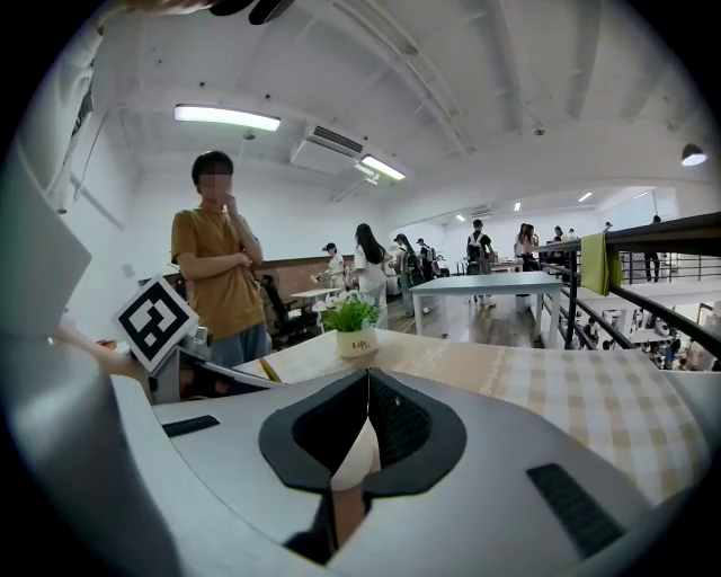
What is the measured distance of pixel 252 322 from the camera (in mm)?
670

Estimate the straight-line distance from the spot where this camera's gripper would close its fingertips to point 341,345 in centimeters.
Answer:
35.8

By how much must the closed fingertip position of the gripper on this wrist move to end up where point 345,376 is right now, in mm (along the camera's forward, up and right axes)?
(-11, -2, -6)

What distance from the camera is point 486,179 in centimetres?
280.9

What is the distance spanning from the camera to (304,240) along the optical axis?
310.7 cm

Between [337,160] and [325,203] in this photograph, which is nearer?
[337,160]

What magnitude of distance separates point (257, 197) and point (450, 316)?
12.627 ft

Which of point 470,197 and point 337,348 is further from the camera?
point 470,197

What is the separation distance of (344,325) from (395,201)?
4.61 meters

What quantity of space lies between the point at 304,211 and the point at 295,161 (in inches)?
44.94

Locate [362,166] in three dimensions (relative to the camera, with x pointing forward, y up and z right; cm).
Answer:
(251.8, 203.1, -8.3)

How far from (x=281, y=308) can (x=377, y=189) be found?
371.0 cm

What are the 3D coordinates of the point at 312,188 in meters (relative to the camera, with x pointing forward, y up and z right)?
(3.209, 2.066, -1.148)

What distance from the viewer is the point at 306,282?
3110 mm

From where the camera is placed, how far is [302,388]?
3.14 inches

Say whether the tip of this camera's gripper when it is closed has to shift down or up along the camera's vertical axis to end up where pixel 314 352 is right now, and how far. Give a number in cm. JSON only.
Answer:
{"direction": "down", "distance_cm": 15.1}

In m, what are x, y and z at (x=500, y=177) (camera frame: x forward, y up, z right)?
(2.604, 2.254, 2.756)

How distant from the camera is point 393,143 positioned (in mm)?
2646

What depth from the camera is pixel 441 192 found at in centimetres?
348.7

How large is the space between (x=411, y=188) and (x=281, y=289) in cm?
381.3

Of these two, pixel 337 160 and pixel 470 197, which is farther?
pixel 470 197

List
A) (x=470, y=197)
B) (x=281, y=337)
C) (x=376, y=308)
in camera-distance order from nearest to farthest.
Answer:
(x=376, y=308) → (x=281, y=337) → (x=470, y=197)

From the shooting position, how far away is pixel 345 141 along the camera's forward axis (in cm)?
187.8

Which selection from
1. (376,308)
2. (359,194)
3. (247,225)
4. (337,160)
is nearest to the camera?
(376,308)

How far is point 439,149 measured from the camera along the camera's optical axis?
2.80m

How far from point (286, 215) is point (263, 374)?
316.2cm

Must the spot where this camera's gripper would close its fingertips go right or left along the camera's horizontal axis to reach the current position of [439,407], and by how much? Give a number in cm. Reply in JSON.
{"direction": "right", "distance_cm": 3.9}
